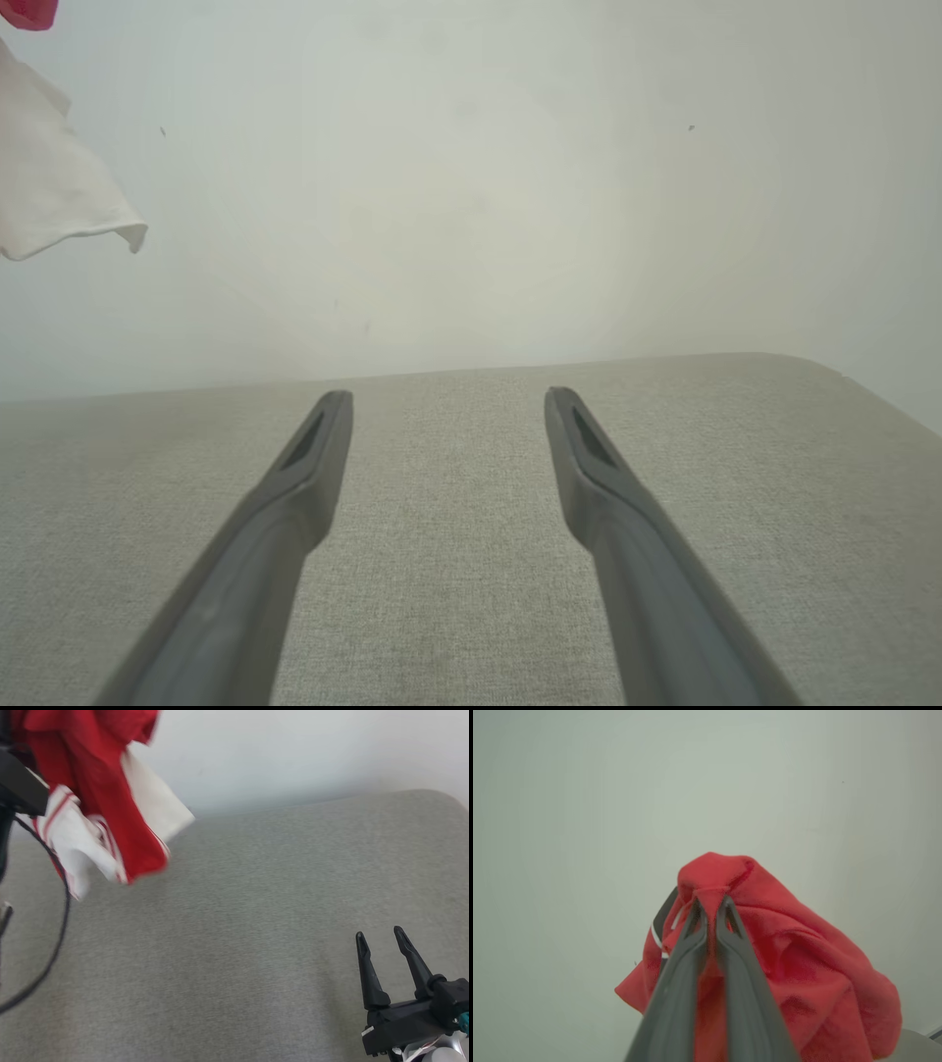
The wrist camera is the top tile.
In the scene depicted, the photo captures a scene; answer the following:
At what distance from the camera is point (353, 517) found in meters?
0.277

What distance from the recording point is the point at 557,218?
570 millimetres

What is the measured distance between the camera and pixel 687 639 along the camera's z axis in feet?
0.192

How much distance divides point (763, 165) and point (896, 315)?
0.886ft

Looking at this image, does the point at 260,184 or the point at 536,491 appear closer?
the point at 536,491

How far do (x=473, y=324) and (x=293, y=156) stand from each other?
28.1cm

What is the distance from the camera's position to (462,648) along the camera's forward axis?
202 mm

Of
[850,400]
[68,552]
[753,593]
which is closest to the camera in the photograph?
[753,593]

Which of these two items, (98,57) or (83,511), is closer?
(83,511)

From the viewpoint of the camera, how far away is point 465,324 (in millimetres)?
616

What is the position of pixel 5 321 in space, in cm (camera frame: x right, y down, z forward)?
(-62.1, -4.3, 62.0)

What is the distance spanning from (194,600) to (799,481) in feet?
1.096

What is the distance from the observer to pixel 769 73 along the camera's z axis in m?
0.517

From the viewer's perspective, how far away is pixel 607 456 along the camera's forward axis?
0.296ft

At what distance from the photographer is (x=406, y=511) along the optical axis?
279 millimetres

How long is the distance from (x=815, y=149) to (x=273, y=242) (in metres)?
0.624

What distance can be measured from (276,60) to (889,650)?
0.666 metres

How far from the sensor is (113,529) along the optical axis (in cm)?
28.1

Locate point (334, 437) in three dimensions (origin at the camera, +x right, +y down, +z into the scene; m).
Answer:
(-0.028, 0.017, 0.097)

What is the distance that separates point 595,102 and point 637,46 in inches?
2.54

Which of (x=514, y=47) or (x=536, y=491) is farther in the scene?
(x=514, y=47)

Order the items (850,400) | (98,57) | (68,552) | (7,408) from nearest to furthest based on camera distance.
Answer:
1. (68,552)
2. (850,400)
3. (7,408)
4. (98,57)

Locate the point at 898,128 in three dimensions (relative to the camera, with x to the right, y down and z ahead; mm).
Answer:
(470, -248, 529)
